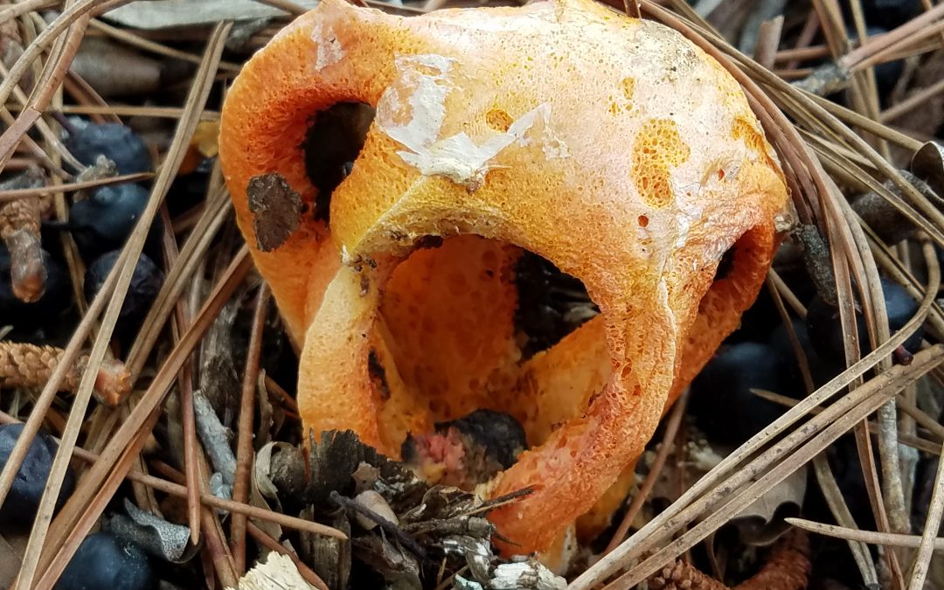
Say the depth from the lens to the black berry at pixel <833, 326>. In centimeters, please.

12.5 cm

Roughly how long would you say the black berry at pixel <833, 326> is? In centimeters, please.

1.3 cm

